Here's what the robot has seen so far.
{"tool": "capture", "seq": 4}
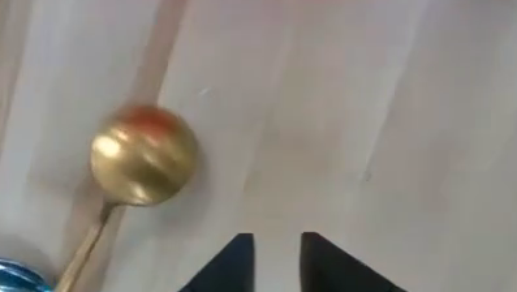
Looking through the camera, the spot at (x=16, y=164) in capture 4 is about 0.170m away.
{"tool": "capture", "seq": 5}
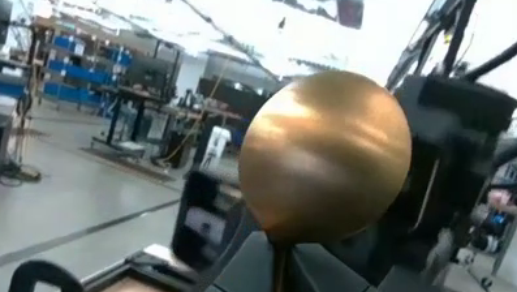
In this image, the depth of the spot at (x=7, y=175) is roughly 3.688m.
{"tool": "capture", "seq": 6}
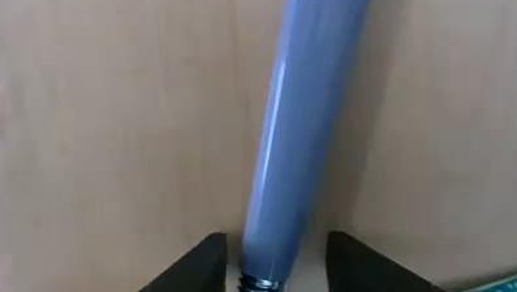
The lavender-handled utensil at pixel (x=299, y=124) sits 0.087m from the camera.
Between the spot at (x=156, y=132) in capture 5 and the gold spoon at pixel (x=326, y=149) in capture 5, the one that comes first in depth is the gold spoon at pixel (x=326, y=149) in capture 5.
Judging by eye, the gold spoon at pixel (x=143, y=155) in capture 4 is 0.160m from the camera.
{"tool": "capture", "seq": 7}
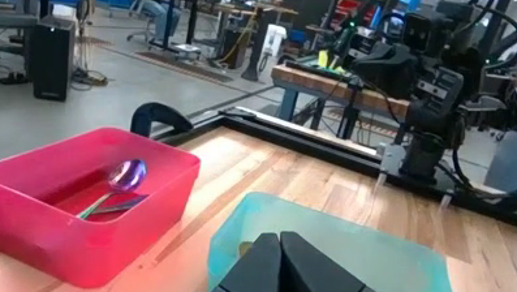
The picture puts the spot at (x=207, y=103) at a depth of 4.172m.
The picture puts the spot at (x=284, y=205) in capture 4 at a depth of 0.166m.
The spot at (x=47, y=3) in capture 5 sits 5.297m from the camera.
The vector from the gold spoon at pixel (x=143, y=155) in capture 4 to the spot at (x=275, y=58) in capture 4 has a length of 0.062m.
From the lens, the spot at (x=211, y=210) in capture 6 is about 0.100m away.
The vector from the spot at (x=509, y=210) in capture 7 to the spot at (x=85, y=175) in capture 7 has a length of 0.643m.
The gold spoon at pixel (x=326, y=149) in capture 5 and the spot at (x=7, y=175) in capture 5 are 4.263m apart.
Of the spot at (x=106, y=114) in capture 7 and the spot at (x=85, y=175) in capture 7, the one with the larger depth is the spot at (x=106, y=114) in capture 7.
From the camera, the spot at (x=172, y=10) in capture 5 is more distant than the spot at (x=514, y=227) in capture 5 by 0.927m.
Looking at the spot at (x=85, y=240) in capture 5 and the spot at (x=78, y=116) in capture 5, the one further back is the spot at (x=78, y=116) in capture 5.
